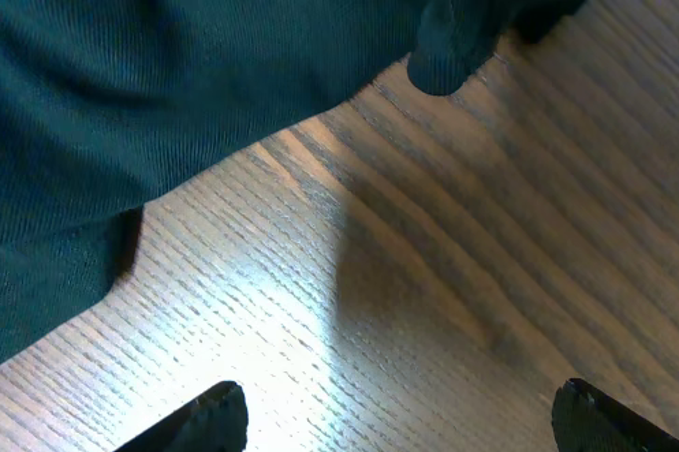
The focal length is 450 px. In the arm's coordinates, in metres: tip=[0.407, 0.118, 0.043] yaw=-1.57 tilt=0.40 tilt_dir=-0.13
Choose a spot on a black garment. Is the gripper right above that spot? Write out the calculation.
Black garment: at (120, 89)
Going straight down, the gripper lands at: (390, 338)
Gap right in the image: about -0.074 m
Gap up in the image: about 0.074 m
Image right, in the arm's axes = (cos(yaw), sin(yaw)) = (cos(-1.57), sin(-1.57)) = (0.001, -1.000)
Image up, in the arm's axes = (-sin(yaw), cos(yaw)) = (1.000, 0.001)
Move = gap right * image right + gap up * image up = -0.074 * (0.001, -1.000) + 0.074 * (1.000, 0.001) = (0.074, 0.074) m
New position = tip + move = (0.407, 0.118) + (0.074, 0.074) = (0.481, 0.192) m
Length of the move = sqrt(0.074^2 + 0.074^2) = 0.105 m
Lined up (within 0.02 m)? 0.105 >= 0.02, so no
